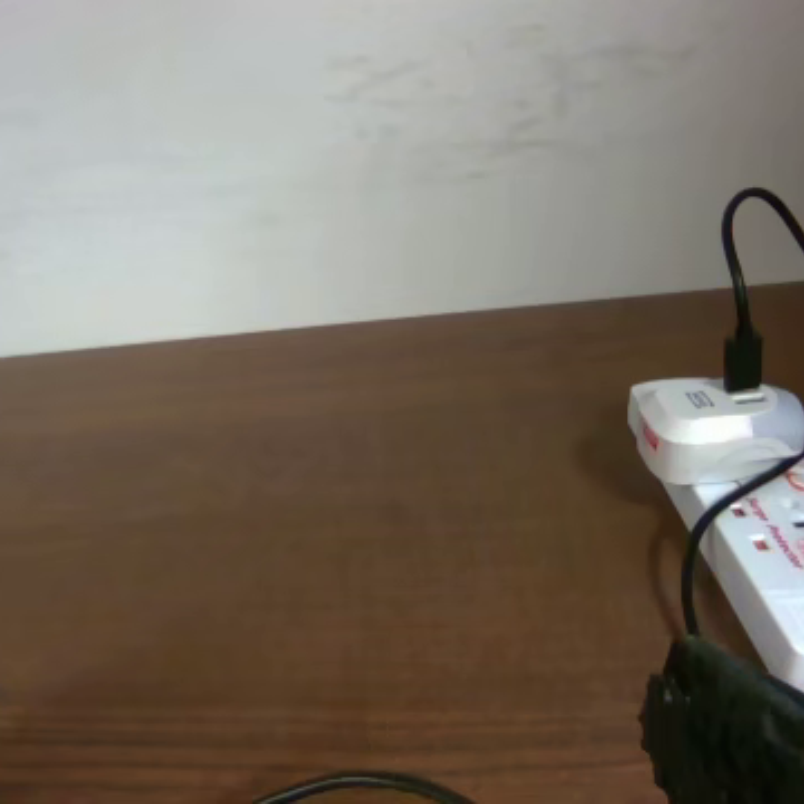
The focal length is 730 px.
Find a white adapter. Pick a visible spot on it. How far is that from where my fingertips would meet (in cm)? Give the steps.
Where the fingertips would meet: pixel (315, 666), depth ≈ 9.5 cm
White adapter: pixel (713, 434), depth ≈ 33.0 cm
Ahead = object depth - fingertip depth = 33.0 - 9.5 = 23.5 cm
Right of the fingertips ≈ 18.2 cm
Down from the fingertips ≈ -1.9 cm
Total distance = √(ahead² + right² + down²) = √(23.5² + 18.2² + (-1.9)²) = 29.8 cm
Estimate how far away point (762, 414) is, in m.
0.33
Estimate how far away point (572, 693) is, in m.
0.28
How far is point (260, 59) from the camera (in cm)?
53.1
